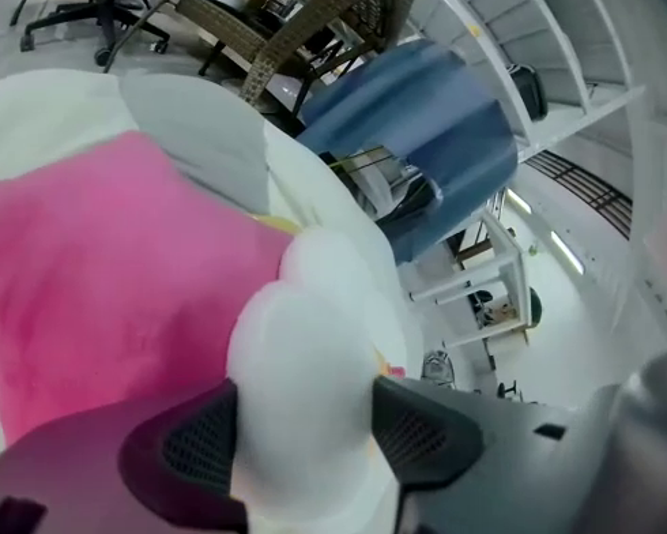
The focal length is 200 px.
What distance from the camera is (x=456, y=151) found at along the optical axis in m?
0.405

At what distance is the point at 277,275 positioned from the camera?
14.2 centimetres

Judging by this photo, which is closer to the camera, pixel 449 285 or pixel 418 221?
pixel 418 221

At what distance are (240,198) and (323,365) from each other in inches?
12.16

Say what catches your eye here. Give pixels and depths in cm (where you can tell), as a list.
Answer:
- pink star [104,296]
- blue-draped stand [418,132]: 37.4 cm

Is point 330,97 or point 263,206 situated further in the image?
point 330,97

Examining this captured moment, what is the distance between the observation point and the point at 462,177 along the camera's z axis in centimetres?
41.7

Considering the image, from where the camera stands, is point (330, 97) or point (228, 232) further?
point (330, 97)

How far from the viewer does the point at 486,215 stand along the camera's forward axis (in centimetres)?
137.4

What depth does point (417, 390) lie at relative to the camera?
0.067 meters

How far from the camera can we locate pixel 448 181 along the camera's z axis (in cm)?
43.1

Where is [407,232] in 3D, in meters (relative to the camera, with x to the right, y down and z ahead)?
(0.221, -0.103, 0.598)

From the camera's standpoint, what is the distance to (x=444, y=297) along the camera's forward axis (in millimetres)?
2053

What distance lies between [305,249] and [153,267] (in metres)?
0.103

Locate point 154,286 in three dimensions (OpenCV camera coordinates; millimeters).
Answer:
(-90, 9, 80)

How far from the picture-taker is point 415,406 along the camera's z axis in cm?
6.1

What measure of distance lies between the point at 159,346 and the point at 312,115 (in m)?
0.634

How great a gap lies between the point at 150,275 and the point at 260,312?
66mm
